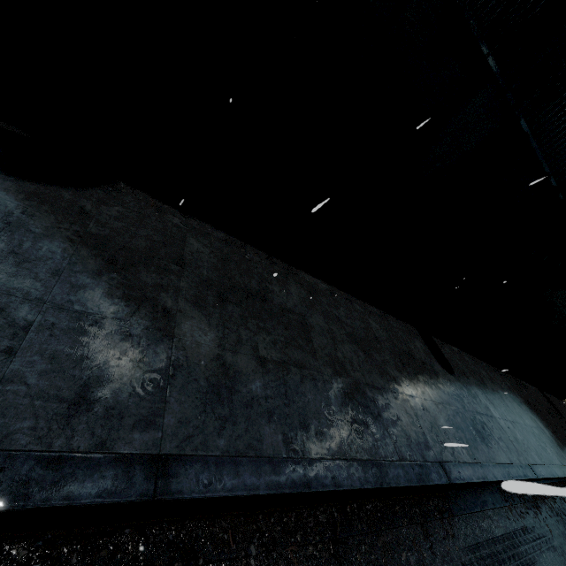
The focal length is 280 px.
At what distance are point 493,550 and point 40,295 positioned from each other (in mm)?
7722

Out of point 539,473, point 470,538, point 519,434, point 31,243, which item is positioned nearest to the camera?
point 31,243

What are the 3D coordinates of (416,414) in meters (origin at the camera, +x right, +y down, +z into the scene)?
(2.72, 2.67, 5.75)

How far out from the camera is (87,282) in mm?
3111

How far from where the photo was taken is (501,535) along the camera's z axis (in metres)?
5.30

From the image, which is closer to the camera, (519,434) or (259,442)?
(259,442)

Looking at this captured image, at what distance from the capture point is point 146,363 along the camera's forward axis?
2.92 m

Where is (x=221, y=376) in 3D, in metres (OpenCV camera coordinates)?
(-0.74, 1.12, 3.40)

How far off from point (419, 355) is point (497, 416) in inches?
142

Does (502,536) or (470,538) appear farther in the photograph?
(502,536)

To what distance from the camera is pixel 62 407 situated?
226 centimetres

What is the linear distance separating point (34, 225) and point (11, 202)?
0.39m

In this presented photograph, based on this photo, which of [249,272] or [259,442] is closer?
[259,442]

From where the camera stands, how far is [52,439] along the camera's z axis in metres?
2.10

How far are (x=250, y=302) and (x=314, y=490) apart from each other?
2.70m

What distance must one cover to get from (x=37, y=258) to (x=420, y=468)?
19.8 feet

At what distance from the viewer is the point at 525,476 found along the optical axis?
23.2 feet

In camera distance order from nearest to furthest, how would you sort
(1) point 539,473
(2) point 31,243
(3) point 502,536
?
(2) point 31,243 → (3) point 502,536 → (1) point 539,473

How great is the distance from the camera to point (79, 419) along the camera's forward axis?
89.6 inches

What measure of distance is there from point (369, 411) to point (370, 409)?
8cm

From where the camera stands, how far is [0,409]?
2.03 metres

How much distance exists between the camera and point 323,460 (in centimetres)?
349

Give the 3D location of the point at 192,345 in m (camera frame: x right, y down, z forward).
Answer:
(-1.10, 0.76, 3.43)
